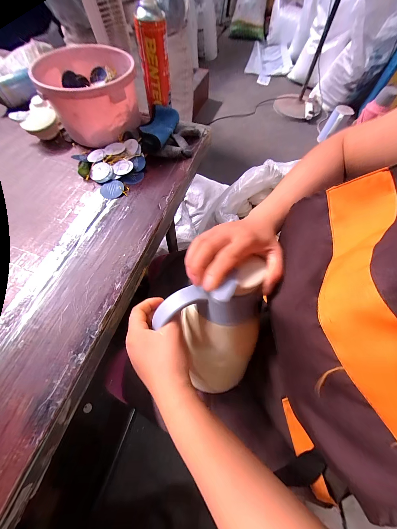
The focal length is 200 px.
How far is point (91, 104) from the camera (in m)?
0.419
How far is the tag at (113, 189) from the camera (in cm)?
44.8
